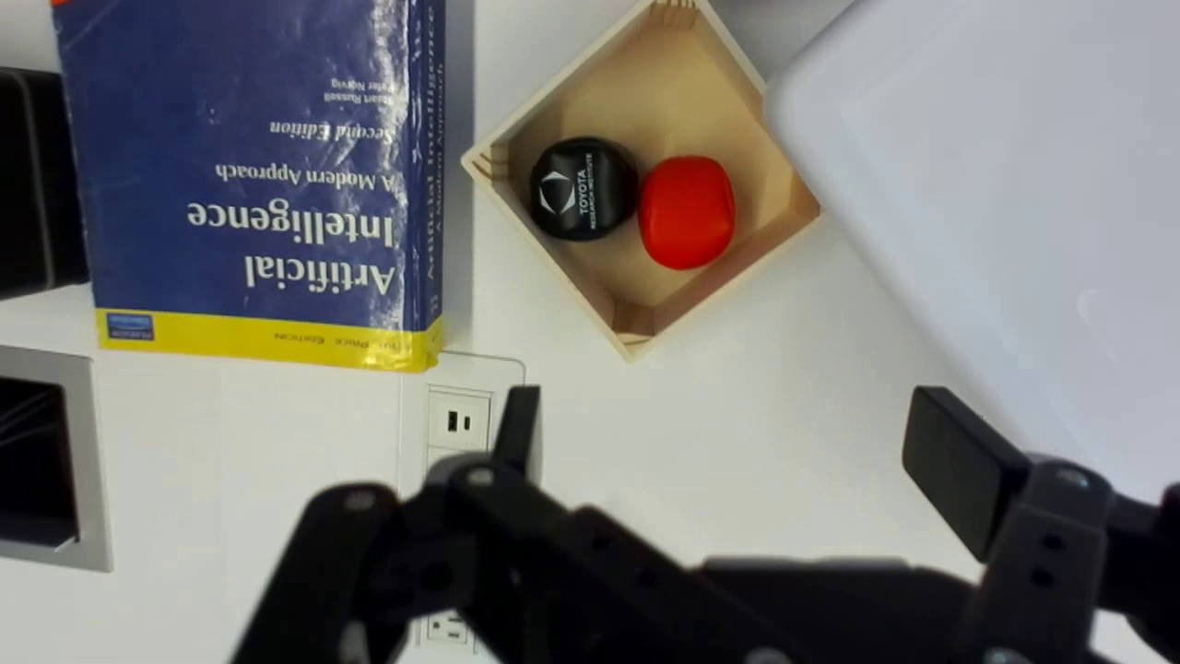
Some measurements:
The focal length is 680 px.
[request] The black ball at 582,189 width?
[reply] 5.1 centimeters
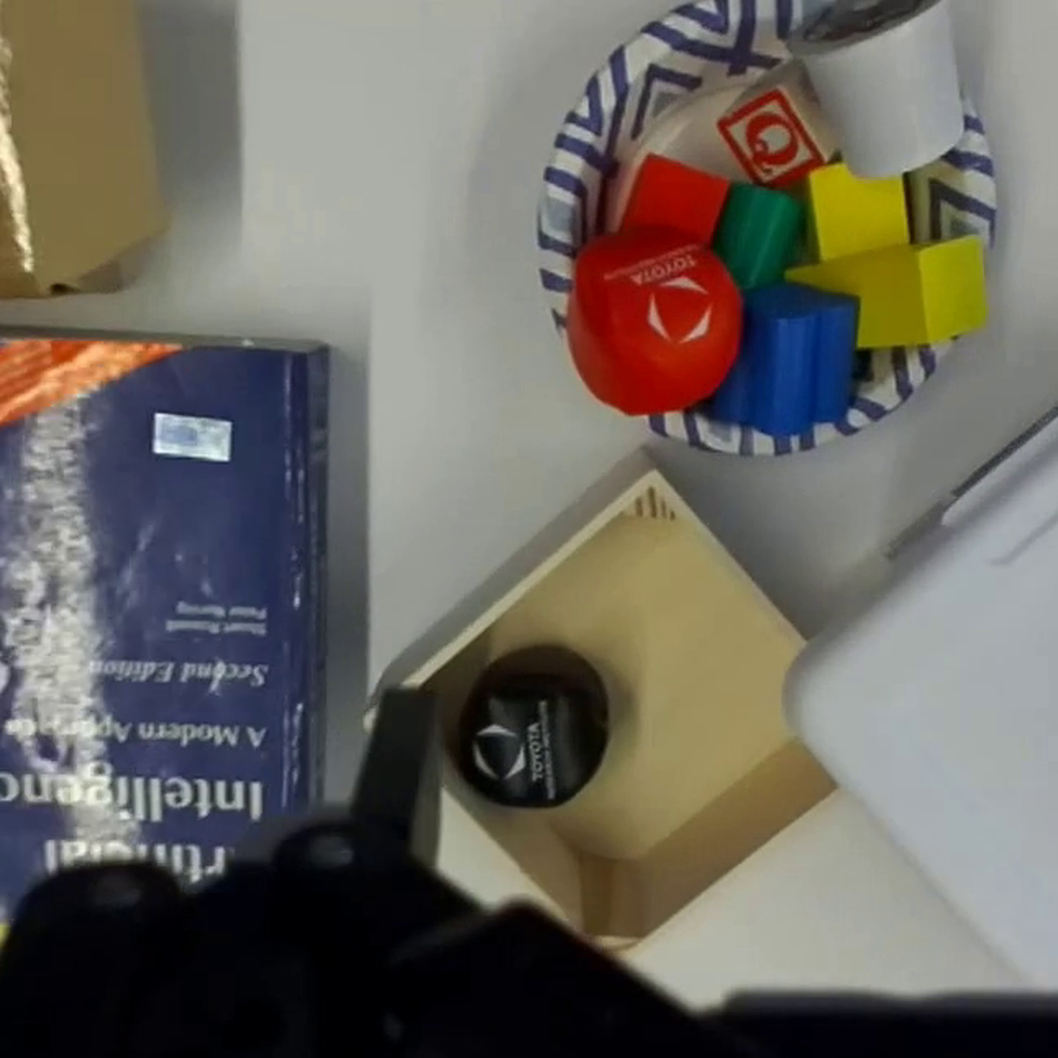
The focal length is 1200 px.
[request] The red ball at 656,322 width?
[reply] 5.4 centimeters
